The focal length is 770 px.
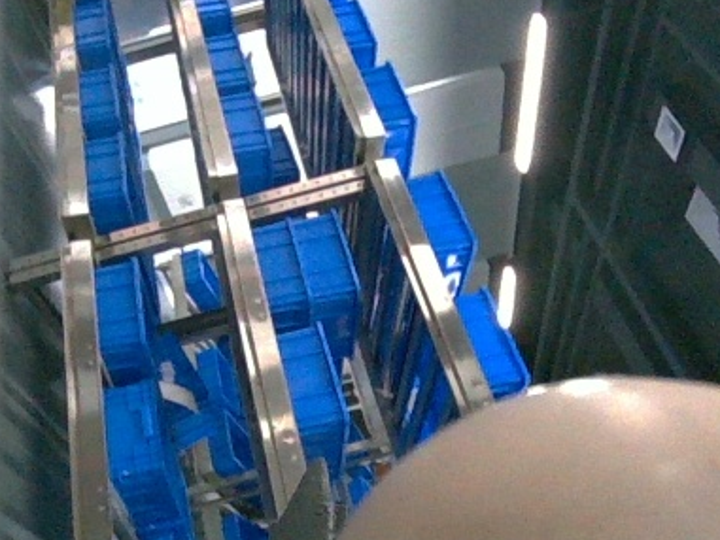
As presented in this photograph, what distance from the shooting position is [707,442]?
7.3 cm

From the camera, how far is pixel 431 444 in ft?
0.281

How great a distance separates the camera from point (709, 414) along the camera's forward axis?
0.076 meters

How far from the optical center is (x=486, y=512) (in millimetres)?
74

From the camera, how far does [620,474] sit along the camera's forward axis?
7.2cm

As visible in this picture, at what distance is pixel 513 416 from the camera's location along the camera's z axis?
8.3 centimetres
